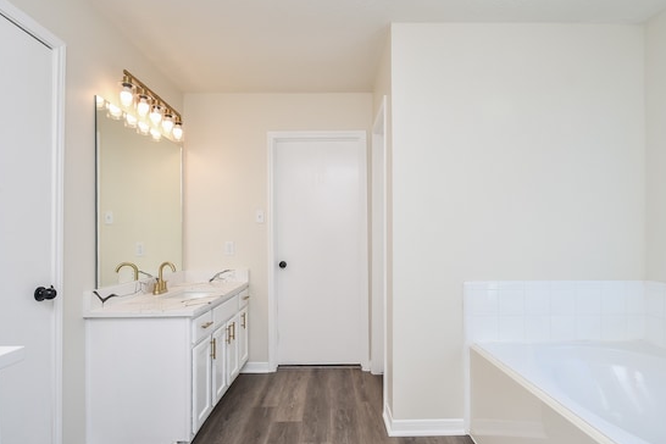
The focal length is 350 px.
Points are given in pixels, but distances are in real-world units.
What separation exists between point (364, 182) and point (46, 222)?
220 centimetres

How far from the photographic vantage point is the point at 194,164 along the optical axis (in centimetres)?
314

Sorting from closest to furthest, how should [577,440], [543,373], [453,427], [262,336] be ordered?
1. [577,440]
2. [543,373]
3. [453,427]
4. [262,336]

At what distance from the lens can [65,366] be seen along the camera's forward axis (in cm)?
174

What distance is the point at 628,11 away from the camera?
195 centimetres

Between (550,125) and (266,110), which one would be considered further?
(266,110)

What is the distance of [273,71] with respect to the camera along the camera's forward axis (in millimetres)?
2736

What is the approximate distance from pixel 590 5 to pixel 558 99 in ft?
1.62

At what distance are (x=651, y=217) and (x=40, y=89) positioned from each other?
10.8 ft

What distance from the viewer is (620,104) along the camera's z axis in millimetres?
2065

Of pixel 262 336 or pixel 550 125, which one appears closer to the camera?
pixel 550 125

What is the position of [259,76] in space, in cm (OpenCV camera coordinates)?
(-58, -115, 282)

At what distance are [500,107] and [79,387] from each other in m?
2.80

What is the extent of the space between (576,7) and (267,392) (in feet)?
10.5

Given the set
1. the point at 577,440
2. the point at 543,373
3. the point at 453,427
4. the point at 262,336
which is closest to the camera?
the point at 577,440

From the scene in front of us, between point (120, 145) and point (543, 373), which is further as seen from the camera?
point (120, 145)

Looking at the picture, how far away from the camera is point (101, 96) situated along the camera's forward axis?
2045 mm

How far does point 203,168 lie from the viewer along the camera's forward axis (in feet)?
10.3

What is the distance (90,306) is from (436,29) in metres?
2.50

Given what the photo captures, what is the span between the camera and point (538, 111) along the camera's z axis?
2080 mm

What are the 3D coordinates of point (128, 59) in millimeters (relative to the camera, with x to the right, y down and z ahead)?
(-1321, -1055, 2345)

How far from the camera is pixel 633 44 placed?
2069 mm

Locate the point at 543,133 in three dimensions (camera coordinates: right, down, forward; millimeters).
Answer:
(1280, -535, 2078)
